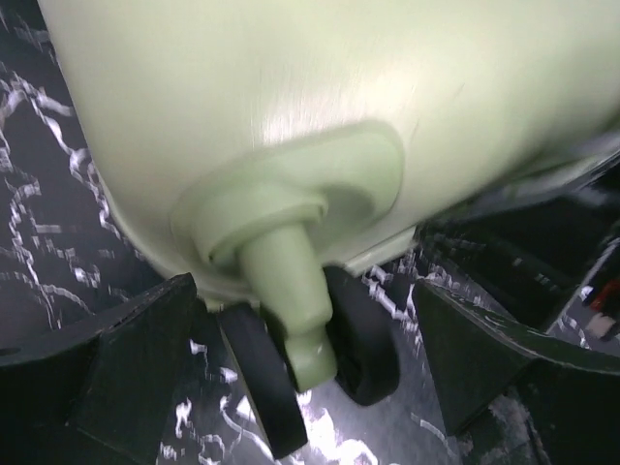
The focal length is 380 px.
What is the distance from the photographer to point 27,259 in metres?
0.28

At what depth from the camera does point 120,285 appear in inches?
11.48

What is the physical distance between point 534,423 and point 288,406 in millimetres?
70

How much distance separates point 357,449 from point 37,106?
0.39 m

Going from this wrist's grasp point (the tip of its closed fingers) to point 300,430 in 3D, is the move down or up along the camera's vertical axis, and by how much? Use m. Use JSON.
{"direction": "down", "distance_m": 0.044}

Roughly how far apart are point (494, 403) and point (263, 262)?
73 millimetres

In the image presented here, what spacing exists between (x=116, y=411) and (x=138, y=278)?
22.8 cm

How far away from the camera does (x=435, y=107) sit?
131 mm

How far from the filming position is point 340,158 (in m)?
0.12

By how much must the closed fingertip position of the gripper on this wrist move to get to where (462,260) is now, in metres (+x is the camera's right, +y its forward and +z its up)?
(0.079, 0.042, 0.007)

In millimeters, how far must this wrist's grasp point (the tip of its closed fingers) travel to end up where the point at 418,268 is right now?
231

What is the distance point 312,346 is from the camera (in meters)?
0.13

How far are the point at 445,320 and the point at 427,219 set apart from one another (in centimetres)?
8.5

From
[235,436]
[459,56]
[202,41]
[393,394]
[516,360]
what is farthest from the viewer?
[393,394]

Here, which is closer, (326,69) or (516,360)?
(516,360)

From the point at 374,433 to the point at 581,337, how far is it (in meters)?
0.24

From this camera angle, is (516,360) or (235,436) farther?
(235,436)

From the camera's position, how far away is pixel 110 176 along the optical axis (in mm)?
130

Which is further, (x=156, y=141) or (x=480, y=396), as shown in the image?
(x=156, y=141)

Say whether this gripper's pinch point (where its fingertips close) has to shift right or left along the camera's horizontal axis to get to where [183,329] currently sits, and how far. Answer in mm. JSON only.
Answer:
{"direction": "left", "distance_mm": 44}

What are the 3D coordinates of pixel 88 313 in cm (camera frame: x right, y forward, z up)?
(-16.7, 28.1, -5.8)

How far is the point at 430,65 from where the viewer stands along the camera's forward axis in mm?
127

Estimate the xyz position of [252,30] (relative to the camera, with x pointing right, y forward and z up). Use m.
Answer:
(-0.018, 0.112, 0.061)

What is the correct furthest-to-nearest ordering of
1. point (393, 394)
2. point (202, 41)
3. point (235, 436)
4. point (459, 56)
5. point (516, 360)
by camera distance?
point (393, 394) > point (235, 436) > point (459, 56) > point (202, 41) > point (516, 360)

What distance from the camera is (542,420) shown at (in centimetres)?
7.0

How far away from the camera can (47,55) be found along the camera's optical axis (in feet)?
1.09

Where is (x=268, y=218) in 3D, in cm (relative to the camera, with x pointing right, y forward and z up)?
(-1.3, 11.6, 0.5)
